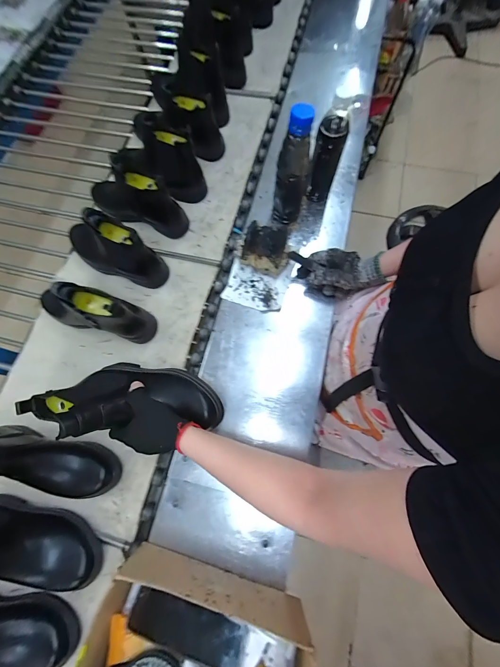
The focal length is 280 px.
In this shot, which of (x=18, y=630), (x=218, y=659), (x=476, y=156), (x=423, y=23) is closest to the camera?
(x=218, y=659)

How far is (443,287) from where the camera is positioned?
0.242 meters

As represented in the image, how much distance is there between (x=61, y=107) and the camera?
0.817 meters

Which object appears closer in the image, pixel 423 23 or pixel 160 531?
pixel 160 531

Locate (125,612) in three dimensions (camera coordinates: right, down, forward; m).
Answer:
(-0.179, 0.401, 0.396)

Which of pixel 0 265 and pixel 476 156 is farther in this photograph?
pixel 476 156

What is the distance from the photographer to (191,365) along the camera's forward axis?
22.83 inches

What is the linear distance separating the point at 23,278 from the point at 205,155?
618 millimetres

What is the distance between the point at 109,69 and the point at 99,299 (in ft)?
2.848

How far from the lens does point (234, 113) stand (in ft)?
2.518

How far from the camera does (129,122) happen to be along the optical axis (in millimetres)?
796

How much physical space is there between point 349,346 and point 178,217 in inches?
18.22

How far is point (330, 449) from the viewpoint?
497 mm

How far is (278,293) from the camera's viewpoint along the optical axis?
580mm

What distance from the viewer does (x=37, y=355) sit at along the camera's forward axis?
573 millimetres

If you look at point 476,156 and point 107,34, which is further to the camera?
point 476,156

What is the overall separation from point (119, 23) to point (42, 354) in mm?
1131

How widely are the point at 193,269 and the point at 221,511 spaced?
0.492 meters

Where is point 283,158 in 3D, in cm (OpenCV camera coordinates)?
(6.1, -31.7, 50.0)

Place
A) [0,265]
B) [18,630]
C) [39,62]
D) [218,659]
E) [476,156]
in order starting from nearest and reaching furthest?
[218,659] → [18,630] → [0,265] → [39,62] → [476,156]

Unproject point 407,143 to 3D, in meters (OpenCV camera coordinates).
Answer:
(0.902, -1.091, 1.582)

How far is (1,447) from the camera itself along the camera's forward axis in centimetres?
41.8

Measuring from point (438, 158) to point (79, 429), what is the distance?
209.9cm
